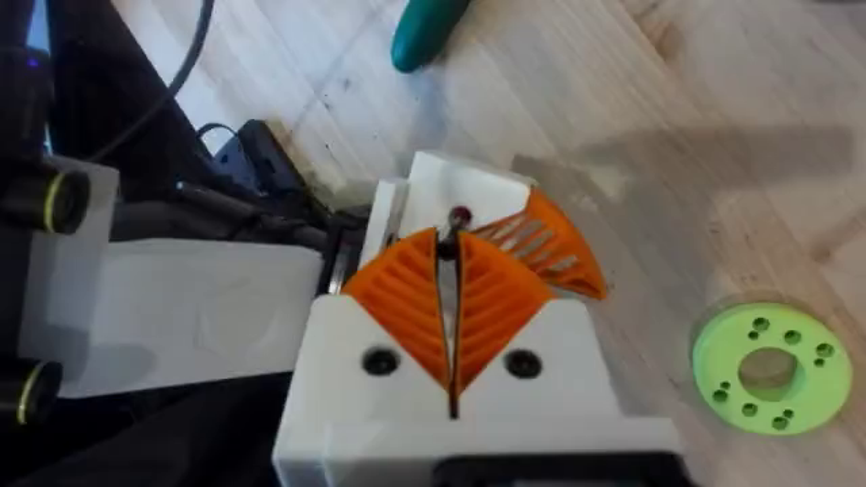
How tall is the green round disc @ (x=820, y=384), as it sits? Its top is 2.0 cm up.
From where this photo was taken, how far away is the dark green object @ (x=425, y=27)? About 36.1 cm from the camera.
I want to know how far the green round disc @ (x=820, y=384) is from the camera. The green round disc @ (x=820, y=384) sits about 31.5 cm away.
